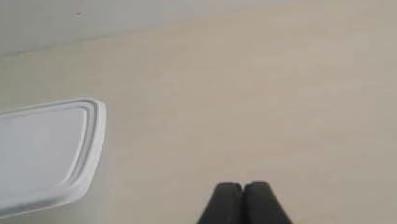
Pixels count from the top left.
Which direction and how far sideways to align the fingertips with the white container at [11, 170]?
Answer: My estimate is 167mm left.
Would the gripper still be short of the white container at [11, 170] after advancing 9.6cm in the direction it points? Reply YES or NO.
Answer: YES
